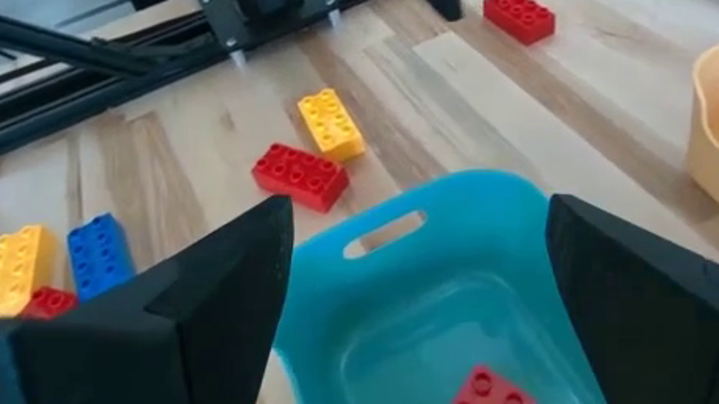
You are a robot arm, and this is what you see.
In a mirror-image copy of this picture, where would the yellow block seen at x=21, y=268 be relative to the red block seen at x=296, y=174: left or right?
Right

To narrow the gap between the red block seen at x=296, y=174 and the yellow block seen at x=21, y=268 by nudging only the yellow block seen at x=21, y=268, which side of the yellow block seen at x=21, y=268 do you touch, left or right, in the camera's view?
Left

